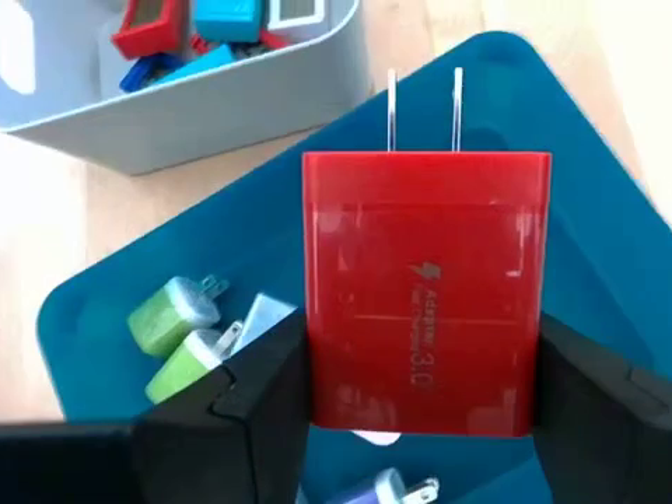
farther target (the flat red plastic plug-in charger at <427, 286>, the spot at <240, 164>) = the spot at <240, 164>
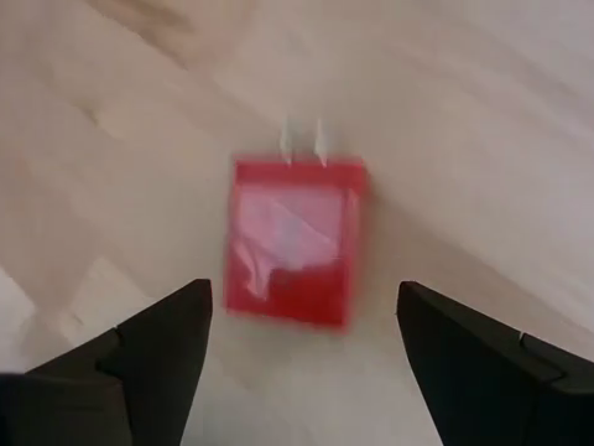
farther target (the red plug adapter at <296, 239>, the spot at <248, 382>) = the spot at <248, 382>
